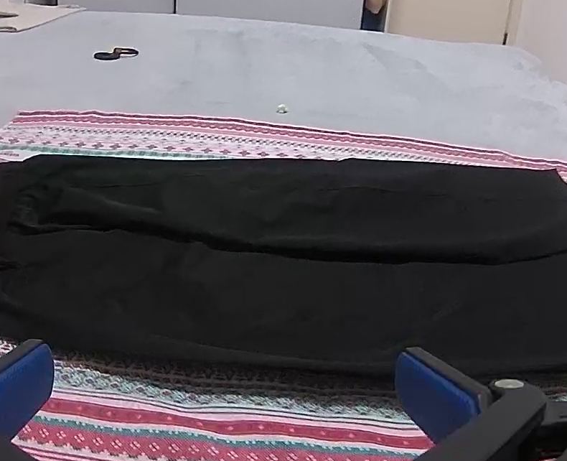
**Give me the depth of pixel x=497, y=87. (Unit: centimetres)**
Approximately 111 cm

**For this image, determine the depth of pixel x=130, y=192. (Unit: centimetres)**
Approximately 57 cm

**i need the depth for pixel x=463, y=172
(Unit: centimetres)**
Approximately 70 cm

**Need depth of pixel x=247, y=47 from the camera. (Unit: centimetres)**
Approximately 124 cm

